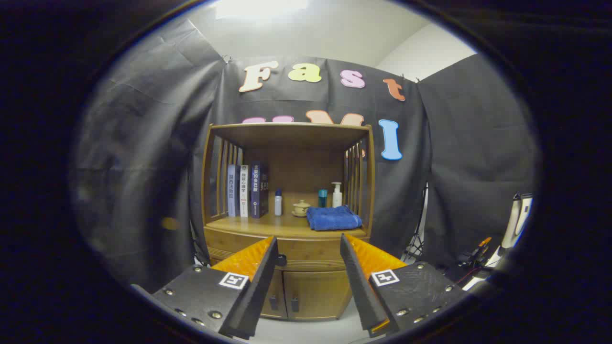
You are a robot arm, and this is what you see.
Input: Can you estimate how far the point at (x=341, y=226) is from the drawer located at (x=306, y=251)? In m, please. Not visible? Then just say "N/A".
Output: 0.15 meters.
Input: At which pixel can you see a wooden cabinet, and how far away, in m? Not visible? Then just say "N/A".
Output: (x=289, y=224), 0.54 meters
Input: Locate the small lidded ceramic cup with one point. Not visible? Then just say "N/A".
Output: (x=301, y=208)
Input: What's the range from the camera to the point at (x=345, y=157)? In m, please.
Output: 0.79 meters.
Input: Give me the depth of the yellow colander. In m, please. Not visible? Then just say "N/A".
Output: N/A
